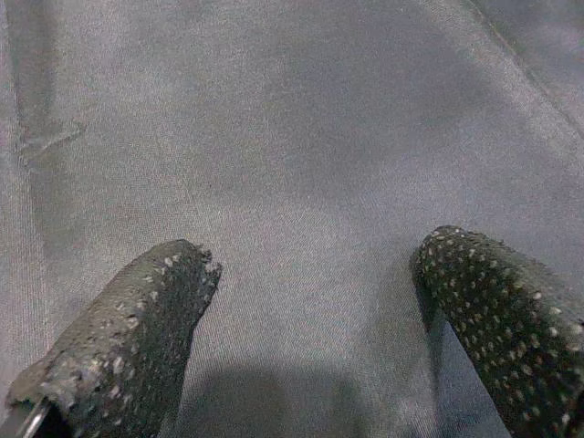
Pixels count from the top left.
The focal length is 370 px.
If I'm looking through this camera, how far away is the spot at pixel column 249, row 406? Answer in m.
The spot at pixel column 249, row 406 sits about 0.091 metres away.
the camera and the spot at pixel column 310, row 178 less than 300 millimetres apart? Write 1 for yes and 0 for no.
1
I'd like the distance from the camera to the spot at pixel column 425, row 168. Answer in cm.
The depth is 12.8 centimetres.
